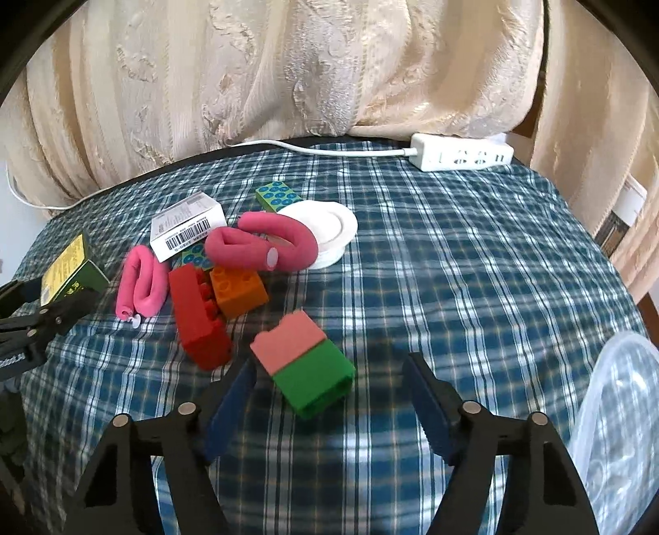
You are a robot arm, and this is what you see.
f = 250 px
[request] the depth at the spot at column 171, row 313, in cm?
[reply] 16.1 centimetres.
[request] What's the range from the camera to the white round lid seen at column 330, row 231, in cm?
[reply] 17.7 centimetres.
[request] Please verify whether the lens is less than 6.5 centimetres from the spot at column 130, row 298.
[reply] Nope.
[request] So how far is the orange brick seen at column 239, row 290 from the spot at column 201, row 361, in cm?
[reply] 4.9 centimetres.
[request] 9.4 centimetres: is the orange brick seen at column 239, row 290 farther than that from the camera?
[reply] Yep.
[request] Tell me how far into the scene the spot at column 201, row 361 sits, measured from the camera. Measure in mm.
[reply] 125 millimetres.
